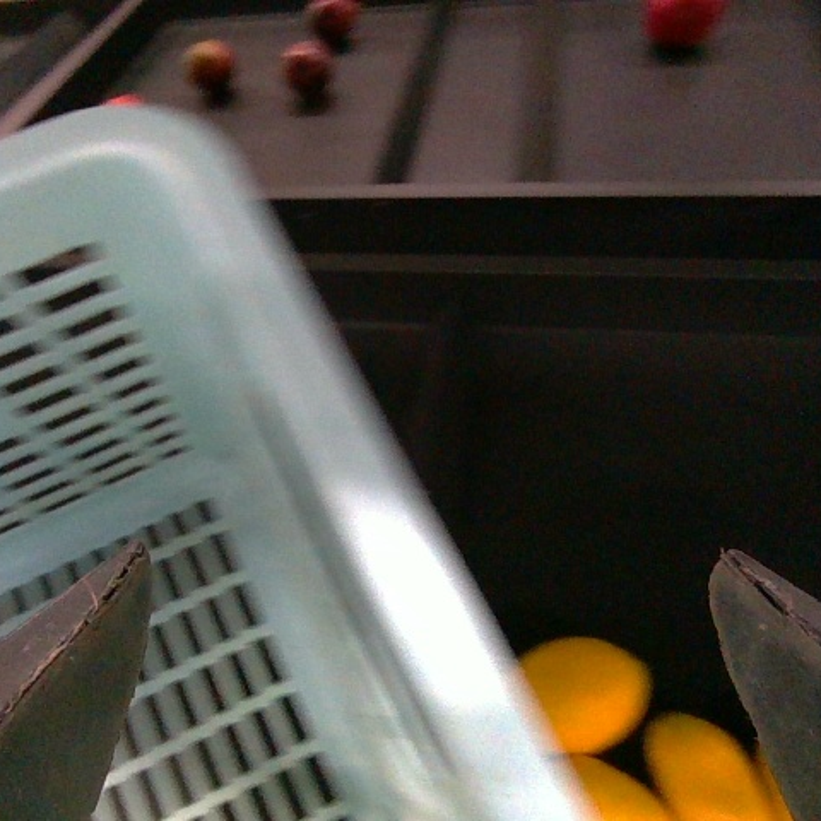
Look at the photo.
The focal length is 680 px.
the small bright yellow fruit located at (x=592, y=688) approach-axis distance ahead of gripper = 20 cm
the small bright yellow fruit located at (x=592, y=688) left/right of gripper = right
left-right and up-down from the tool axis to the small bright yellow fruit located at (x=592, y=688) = 12 cm right, then 27 cm down
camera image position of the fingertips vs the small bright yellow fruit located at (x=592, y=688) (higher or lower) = higher
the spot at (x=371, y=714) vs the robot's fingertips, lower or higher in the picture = lower
